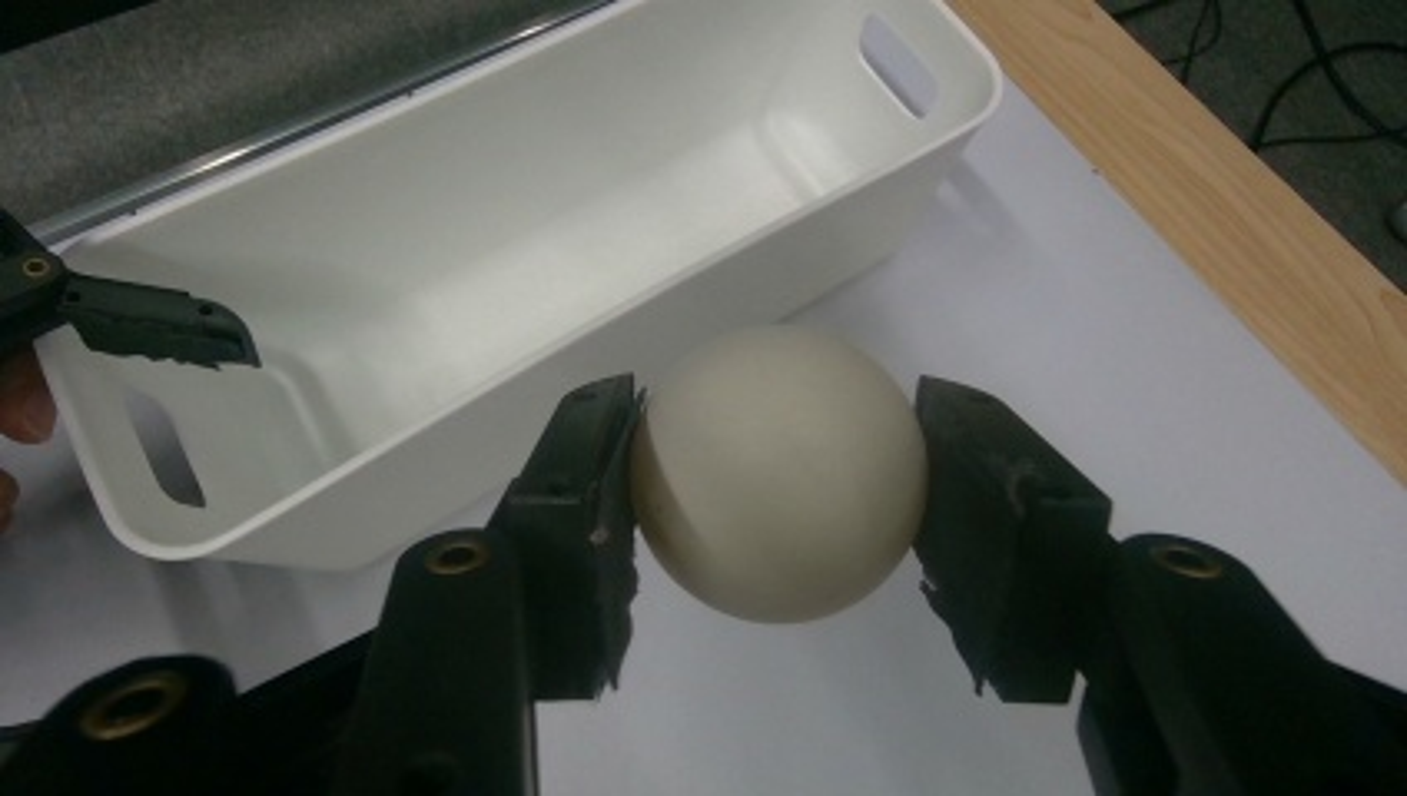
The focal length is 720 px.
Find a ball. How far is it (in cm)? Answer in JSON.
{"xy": [778, 465], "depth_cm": 8.7}
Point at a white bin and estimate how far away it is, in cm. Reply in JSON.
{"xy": [632, 187], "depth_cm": 31.2}
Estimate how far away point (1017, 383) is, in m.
0.294
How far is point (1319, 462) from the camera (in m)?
0.288
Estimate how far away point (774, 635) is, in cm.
25.8
